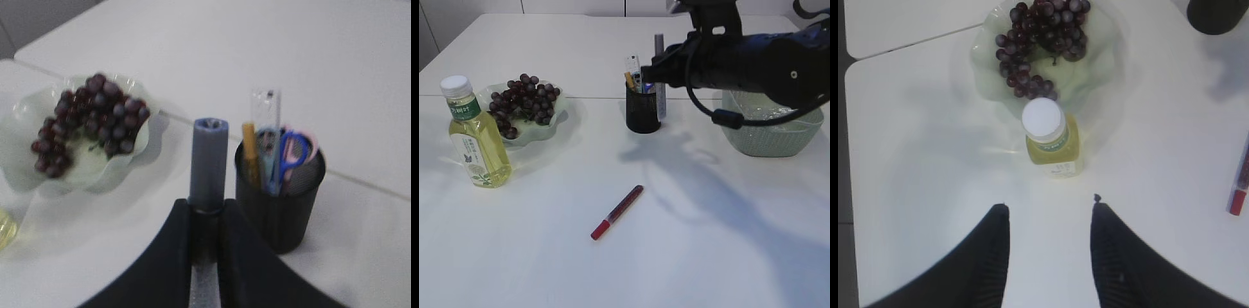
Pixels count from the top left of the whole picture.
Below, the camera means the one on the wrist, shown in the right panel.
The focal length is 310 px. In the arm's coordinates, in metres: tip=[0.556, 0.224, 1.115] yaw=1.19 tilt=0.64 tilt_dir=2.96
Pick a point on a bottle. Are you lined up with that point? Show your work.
Bottle: at (1049, 138)
Spot straight below the gripper: (1081, 226)
Error right in the image ≈ -0.021 m
Error up in the image ≈ 0.079 m
Image right, in the arm's axes = (cos(yaw), sin(yaw)) = (cos(1.19), sin(1.19)) = (0.372, 0.928)
Image up, in the arm's axes = (-sin(yaw), cos(yaw)) = (-0.928, 0.372)
Move = error right × image right + error up × image up = -0.021 × (0.372, 0.928) + 0.079 × (-0.928, 0.372) = (-0.081, 0.010) m
Goal = tip + move = (0.556, 0.224) + (-0.081, 0.010) = (0.475, 0.234) m
Length of the move = √((-0.081)² + 0.010²) = 0.082 m
Lined up (within 0.02 m)? 0.082 ≥ 0.02, so no
